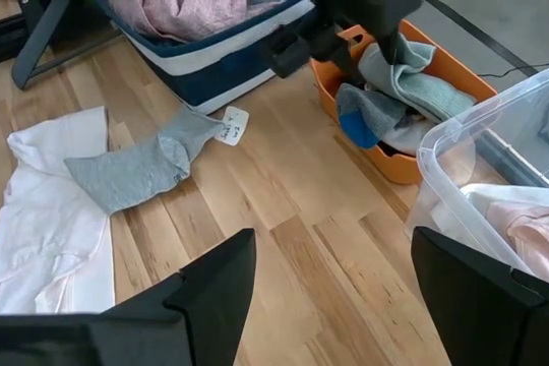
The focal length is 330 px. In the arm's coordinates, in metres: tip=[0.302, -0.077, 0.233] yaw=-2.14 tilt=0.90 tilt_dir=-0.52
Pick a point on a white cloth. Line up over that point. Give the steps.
White cloth: pixel (38, 224)
Spot straight below the gripper: (335, 332)
Offset right in the picture ≈ -0.337 m
Offset up in the picture ≈ 0.112 m
Picture right, in the arm's axes = (cos(yaw), sin(yaw)) = (cos(-2.14), sin(-2.14)) = (-0.539, -0.842)
Picture up, in the arm's axes = (-sin(yaw), cos(yaw)) = (0.842, -0.539)
Move = offset right · picture right + offset up · picture up = -0.337 · (-0.539, -0.842) + 0.112 · (0.842, -0.539) = (0.276, 0.223) m
Target = tip + move = (0.302, -0.077) + (0.276, 0.223) = (0.578, 0.146) m
Length of the move = √(0.276² + 0.223²) = 0.355 m
Lined up before the move (within 0.02 m)? 0.355 ≥ 0.02, so no
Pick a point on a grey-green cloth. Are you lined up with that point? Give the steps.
Grey-green cloth: pixel (140, 168)
Spot straight below the gripper: (335, 332)
Offset right in the picture ≈ -0.228 m
Offset up in the picture ≈ 0.180 m
Picture right, in the arm's axes = (cos(yaw), sin(yaw)) = (cos(-2.14), sin(-2.14)) = (-0.539, -0.842)
Picture up, in the arm's axes = (-sin(yaw), cos(yaw)) = (0.842, -0.539)
Move = offset right · picture right + offset up · picture up = -0.228 · (-0.539, -0.842) + 0.180 · (0.842, -0.539) = (0.274, 0.095) m
Target = tip + move = (0.302, -0.077) + (0.274, 0.095) = (0.576, 0.018) m
Length of the move = √(0.274² + 0.095²) = 0.290 m
Lined up (within 0.02 m)? 0.290 ≥ 0.02, so no
